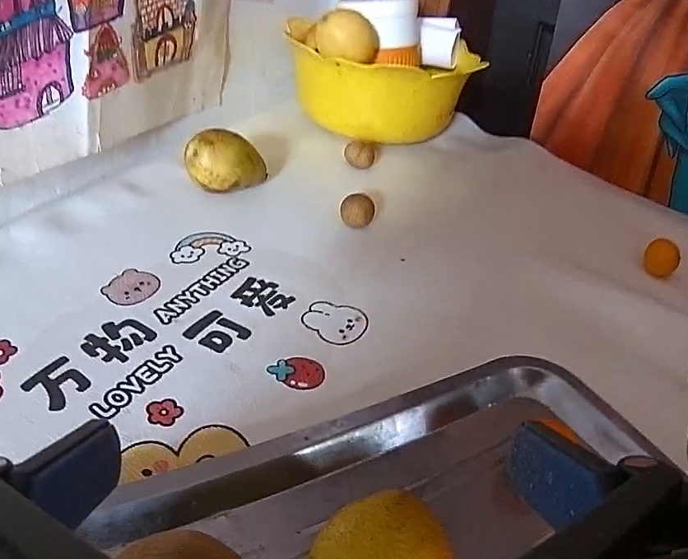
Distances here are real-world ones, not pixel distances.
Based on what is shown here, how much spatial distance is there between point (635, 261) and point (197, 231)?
38.1cm

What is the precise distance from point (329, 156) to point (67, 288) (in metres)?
0.306

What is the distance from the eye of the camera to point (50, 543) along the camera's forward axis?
0.068 m

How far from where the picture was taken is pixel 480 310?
1.364 feet

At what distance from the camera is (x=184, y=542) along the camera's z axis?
197 mm

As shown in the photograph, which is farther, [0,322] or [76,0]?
[76,0]

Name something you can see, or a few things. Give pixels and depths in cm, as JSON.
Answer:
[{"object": "yellow bowl", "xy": [375, 103], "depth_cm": 57.2}, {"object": "yellow-green fruit", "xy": [223, 160], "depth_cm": 47.2}, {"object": "metal tray", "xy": [392, 407], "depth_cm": 30.5}, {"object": "large yellow fruit", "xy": [379, 543], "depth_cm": 20.4}]

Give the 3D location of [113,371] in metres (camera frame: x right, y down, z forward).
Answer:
(-0.127, 0.051, 0.317)

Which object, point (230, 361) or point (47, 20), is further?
point (47, 20)

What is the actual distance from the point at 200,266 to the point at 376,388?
0.154 m

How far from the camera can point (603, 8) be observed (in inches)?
30.18

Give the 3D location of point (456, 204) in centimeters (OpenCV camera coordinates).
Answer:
(10.2, -6.7, 54.2)

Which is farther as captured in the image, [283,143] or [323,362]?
[283,143]

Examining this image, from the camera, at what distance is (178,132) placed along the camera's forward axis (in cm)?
55.8

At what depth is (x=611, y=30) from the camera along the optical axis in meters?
0.776

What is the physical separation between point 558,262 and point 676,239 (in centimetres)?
18.4

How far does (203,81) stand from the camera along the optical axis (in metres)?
0.562

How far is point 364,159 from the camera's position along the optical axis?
22.49 inches
